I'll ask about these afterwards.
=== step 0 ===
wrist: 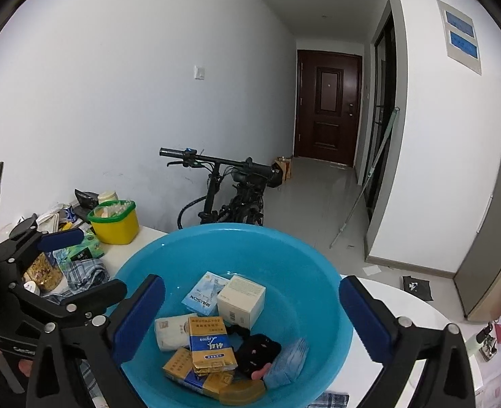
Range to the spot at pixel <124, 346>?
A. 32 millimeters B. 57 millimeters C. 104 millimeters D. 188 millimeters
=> B
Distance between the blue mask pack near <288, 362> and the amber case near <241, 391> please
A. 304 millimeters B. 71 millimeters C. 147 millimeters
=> B
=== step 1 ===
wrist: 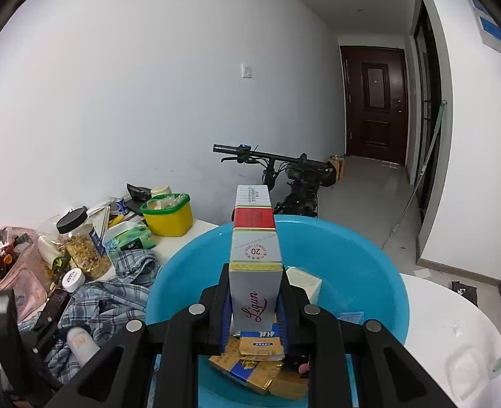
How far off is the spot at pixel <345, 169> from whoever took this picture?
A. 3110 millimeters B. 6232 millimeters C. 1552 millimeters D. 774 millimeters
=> A
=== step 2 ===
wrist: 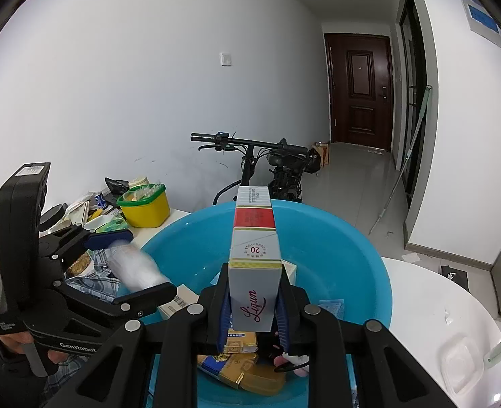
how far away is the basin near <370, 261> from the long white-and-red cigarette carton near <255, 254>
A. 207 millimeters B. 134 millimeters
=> A
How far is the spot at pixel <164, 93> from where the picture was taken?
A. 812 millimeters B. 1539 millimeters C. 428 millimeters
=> A
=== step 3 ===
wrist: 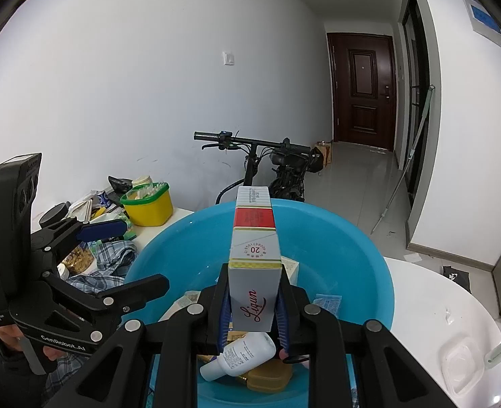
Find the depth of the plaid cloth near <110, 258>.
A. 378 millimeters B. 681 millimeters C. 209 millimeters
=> A
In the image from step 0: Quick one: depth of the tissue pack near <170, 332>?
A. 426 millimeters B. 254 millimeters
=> B
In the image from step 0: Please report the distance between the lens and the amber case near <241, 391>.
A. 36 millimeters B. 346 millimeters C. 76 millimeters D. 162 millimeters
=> D
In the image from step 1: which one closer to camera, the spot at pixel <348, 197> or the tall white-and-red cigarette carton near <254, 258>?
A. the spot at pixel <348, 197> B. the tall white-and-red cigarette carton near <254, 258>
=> B
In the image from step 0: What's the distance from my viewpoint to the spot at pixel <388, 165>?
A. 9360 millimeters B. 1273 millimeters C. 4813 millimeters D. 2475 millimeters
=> B
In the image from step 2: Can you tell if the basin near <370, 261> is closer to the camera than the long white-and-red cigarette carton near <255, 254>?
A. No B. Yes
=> A
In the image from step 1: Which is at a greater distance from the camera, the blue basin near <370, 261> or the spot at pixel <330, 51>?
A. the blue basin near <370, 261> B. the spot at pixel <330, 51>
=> B
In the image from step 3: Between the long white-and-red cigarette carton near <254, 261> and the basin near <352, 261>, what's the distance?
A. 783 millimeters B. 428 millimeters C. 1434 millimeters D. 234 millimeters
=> D
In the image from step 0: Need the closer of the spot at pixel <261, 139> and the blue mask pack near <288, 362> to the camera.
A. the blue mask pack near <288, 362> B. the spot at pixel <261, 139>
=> A
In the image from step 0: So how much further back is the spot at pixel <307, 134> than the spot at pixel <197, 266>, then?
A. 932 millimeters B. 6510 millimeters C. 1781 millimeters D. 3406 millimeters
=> D
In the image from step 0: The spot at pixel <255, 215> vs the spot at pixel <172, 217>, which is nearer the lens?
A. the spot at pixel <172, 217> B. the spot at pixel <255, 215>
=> A
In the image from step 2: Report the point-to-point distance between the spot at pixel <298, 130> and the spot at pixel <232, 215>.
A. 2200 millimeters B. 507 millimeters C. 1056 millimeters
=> A
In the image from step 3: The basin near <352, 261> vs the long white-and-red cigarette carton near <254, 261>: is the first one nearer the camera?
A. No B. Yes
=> A
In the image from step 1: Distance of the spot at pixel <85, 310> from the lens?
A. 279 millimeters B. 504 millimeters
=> A
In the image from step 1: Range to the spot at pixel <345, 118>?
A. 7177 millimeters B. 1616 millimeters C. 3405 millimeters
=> C
